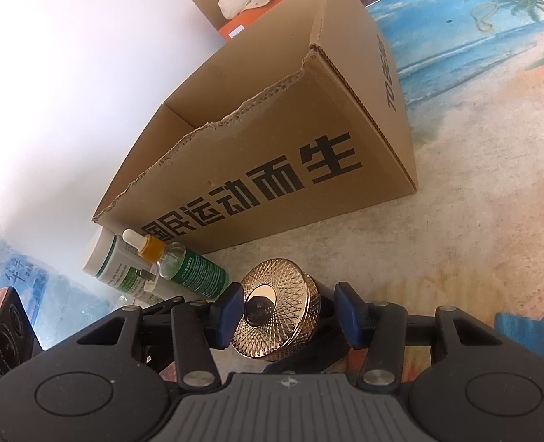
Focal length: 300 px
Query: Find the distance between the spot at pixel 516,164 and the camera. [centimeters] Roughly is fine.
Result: 13cm
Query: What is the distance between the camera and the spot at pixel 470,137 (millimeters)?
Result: 164mm
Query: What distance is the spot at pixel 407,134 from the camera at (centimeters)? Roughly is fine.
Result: 19cm
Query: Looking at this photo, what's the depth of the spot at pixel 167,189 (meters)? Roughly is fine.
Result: 0.22m
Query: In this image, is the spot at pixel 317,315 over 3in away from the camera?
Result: Yes
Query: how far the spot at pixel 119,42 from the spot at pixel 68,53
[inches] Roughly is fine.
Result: 9in
